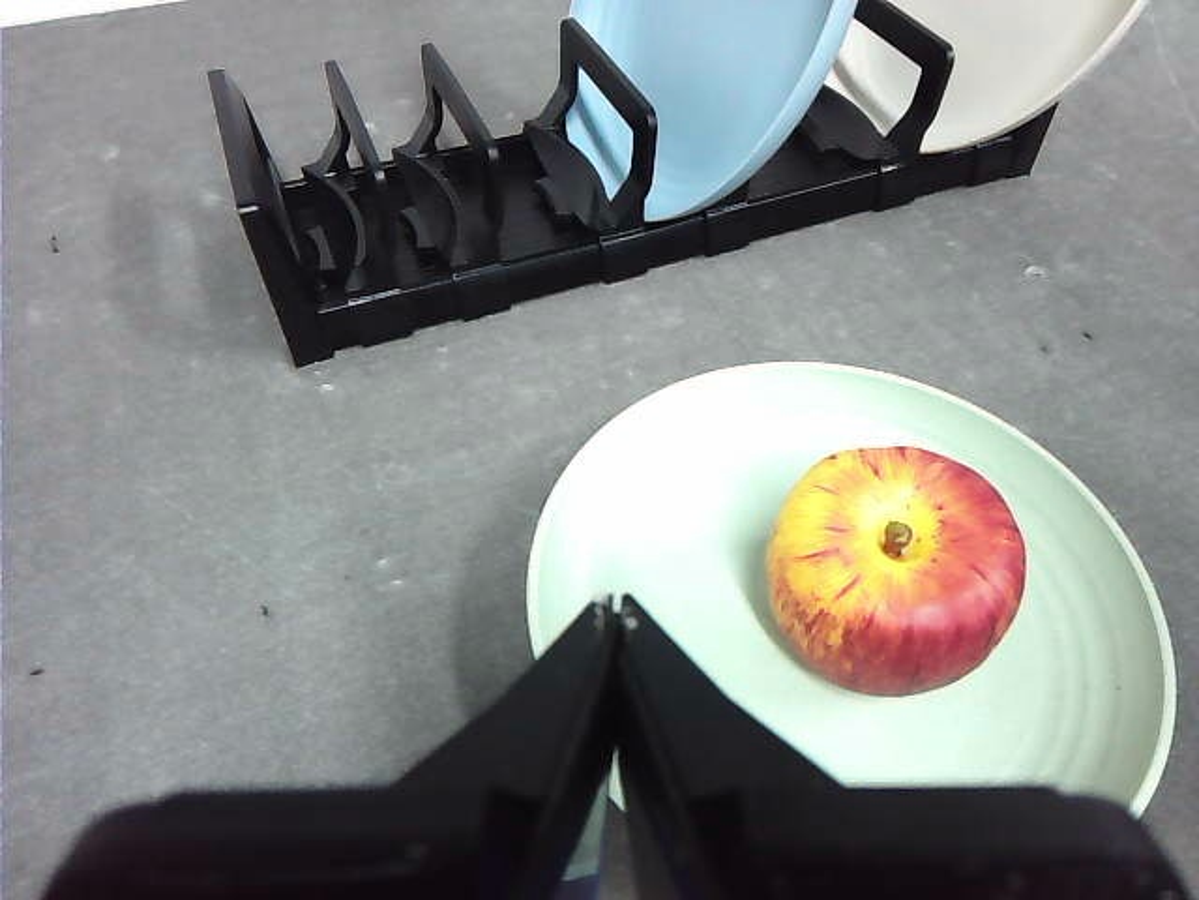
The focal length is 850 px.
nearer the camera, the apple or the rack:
The apple.
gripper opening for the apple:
7.3 cm.
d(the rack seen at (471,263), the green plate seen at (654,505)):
15.0 cm.
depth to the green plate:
31.5 cm.
